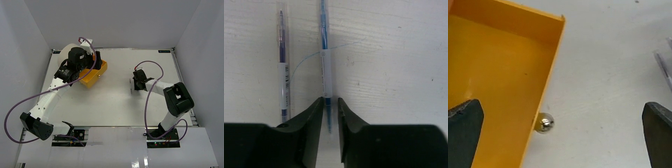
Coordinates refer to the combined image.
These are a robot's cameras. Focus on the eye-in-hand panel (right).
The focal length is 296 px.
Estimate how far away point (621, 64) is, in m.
0.50
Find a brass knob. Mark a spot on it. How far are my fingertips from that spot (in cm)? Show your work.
Where the fingertips would meet: pixel (560, 107), depth ≈ 14.9 cm
Brass knob: pixel (545, 123), depth ≈ 31.3 cm
Forward = object depth - fingertip depth = 31.3 - 14.9 = 16.4 cm
Right of the fingertips ≈ -2.2 cm
Down from the fingertips ≈ 3.6 cm
Total distance = sqrt(forward^2 + right^2 + down^2) = sqrt(16.4^2 + (-2.2)^2 + 3.6^2) = 16.9 cm
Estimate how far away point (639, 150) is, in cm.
46.2
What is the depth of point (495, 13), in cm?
34.0
